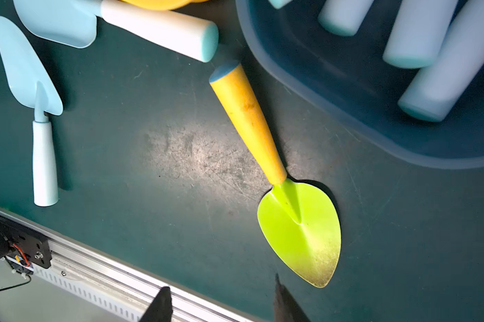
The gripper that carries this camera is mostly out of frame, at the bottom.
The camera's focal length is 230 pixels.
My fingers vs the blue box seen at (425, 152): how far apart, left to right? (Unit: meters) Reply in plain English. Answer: It's 0.10 m right.
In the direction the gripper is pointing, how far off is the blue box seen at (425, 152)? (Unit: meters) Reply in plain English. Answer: I'd say 0.05 m.
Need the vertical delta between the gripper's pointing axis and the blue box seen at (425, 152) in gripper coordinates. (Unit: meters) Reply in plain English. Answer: It's 0.04 m up.
